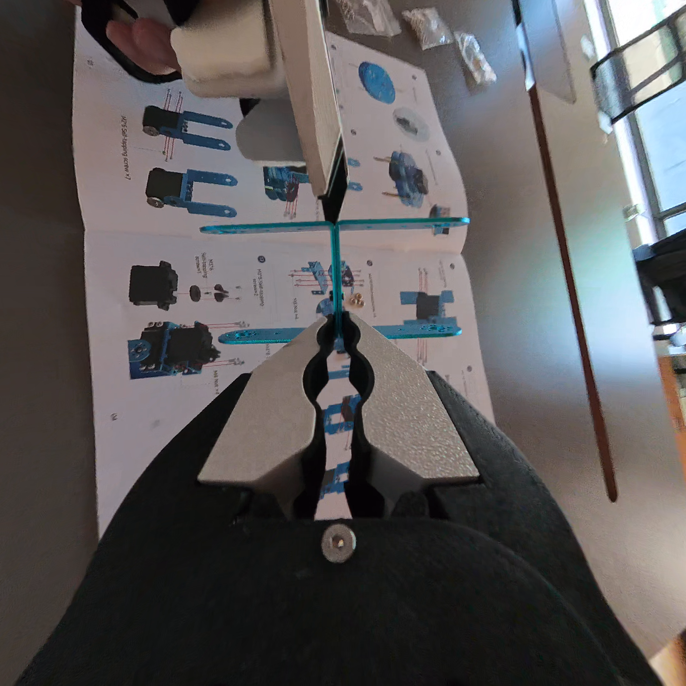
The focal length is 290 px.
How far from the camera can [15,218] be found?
0.149m

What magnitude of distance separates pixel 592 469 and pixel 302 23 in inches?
16.73

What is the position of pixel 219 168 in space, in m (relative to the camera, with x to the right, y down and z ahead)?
(-0.081, -0.114, 0.189)

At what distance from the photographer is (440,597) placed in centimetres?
4.4

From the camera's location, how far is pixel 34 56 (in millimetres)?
164

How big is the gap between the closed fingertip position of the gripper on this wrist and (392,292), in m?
0.098

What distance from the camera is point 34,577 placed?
132mm

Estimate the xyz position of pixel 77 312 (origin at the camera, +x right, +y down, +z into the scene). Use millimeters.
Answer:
(-142, -16, 154)

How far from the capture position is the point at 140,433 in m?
0.156

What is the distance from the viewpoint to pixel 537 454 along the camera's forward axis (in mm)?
276

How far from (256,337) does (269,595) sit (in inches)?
4.46

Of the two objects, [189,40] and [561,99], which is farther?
[561,99]

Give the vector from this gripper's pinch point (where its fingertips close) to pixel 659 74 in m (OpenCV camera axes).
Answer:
(1.905, -1.602, 1.576)

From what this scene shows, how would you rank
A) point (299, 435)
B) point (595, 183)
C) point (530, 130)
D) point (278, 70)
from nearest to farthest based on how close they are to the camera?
point (299, 435) → point (278, 70) → point (530, 130) → point (595, 183)

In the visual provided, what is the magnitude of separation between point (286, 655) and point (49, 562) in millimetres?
173

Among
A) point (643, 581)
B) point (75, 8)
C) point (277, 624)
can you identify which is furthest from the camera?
point (643, 581)

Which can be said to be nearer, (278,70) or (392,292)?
(278,70)

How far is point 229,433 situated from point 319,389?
41mm

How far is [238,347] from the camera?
0.601ft

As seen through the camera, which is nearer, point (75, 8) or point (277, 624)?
point (277, 624)

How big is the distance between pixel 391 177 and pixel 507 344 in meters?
0.192

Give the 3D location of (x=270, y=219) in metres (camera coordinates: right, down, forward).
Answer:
(-0.050, -0.086, 0.200)

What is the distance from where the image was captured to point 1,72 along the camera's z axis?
0.157 m

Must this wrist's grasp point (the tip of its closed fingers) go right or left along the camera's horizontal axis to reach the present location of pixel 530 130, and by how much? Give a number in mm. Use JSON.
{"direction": "right", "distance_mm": 241}

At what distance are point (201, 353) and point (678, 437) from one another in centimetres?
303.9

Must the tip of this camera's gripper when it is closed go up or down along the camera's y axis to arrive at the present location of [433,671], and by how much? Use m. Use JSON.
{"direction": "down", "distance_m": 0.056}

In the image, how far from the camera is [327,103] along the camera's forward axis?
0.108 meters
